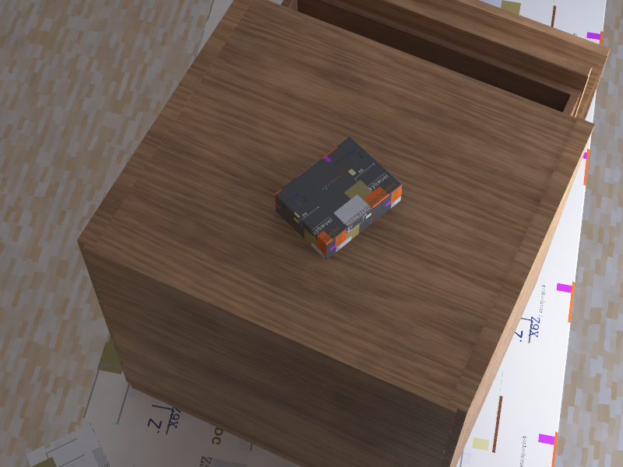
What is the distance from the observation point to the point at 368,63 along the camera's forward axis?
3.863ft

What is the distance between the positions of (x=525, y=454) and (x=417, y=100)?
43.3 centimetres

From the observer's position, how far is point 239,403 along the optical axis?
4.087 feet

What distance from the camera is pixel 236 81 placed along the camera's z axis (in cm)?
116.7

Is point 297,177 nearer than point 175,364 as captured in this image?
Yes

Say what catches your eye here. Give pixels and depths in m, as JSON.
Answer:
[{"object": "box", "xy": [337, 197], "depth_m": 1.070}]

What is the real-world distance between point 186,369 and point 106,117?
1131mm

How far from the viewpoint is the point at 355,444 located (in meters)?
1.188

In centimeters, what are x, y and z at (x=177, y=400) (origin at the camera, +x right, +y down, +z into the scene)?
(-14.7, 18.4, 133.5)

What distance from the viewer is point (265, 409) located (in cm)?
122.5

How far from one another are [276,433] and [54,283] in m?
0.938

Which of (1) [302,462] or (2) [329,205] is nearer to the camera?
(2) [329,205]

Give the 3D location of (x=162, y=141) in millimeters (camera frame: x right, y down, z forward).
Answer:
(-139, -86, 1134)

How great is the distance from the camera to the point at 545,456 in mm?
1337

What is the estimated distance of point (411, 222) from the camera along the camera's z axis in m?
1.092

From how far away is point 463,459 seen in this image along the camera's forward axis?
1.335 meters

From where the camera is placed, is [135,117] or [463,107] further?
[135,117]

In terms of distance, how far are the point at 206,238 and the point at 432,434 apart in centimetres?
26.5
